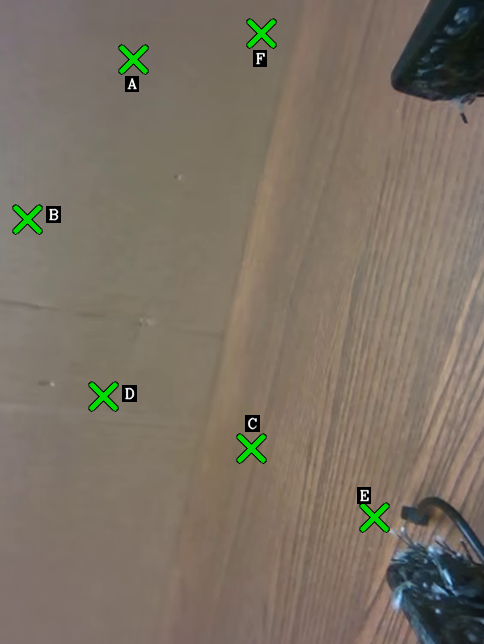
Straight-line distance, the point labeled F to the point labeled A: seven inches.
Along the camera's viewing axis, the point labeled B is twenty-one inches out.
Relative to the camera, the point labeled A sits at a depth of twenty-one inches.
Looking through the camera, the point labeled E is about fourteen inches away.
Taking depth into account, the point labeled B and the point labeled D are ten inches apart.
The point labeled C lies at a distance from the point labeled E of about eight inches.
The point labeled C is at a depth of twenty-one inches.
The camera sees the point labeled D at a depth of twenty-four inches.
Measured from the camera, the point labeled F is twenty-three inches away.
